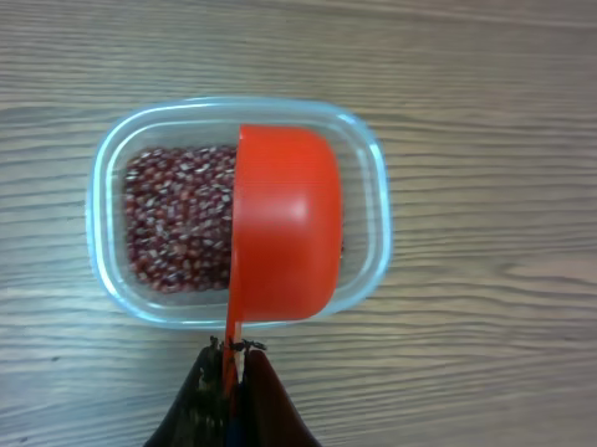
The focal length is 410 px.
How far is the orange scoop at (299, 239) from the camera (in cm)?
10.7
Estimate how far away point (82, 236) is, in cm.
26.4
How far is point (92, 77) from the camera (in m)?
0.273
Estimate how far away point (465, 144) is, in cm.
32.0
